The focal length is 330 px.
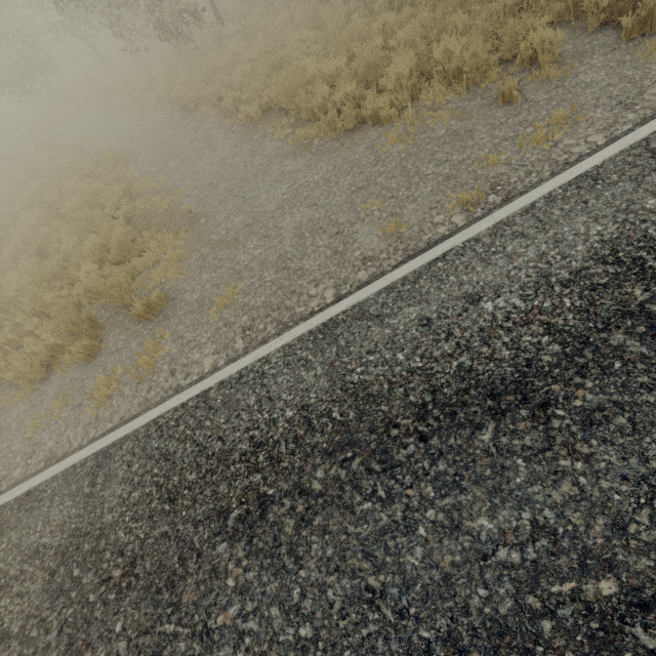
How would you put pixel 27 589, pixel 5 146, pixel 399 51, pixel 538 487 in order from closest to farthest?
pixel 538 487 < pixel 27 589 < pixel 399 51 < pixel 5 146

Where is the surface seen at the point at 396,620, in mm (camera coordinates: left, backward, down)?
(-489, -2355, 2102)

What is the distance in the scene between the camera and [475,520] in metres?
2.49

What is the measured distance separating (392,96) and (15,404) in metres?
9.08

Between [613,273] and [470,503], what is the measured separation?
2.51 meters

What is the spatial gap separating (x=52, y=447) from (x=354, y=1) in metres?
13.7

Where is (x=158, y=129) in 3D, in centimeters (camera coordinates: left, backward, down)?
(613, -1186, -717)

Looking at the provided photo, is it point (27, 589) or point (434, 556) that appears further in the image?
point (27, 589)

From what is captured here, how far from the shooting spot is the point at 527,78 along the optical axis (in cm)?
533

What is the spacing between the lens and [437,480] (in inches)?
107

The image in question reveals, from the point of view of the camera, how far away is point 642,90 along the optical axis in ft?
14.4

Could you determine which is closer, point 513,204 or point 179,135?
point 513,204

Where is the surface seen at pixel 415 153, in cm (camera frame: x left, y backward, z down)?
(-146, -546, -291)

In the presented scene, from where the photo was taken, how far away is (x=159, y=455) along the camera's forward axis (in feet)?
13.0

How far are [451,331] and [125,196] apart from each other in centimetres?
999

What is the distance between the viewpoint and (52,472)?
4.53 metres

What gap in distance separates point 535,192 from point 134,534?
601cm

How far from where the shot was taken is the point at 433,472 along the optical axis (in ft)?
9.05

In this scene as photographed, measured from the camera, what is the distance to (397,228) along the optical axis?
4637mm

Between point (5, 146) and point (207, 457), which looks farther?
point (5, 146)

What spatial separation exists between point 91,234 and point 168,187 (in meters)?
2.29

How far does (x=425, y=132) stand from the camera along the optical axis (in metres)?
5.65

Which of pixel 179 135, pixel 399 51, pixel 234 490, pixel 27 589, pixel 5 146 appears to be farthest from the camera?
pixel 5 146
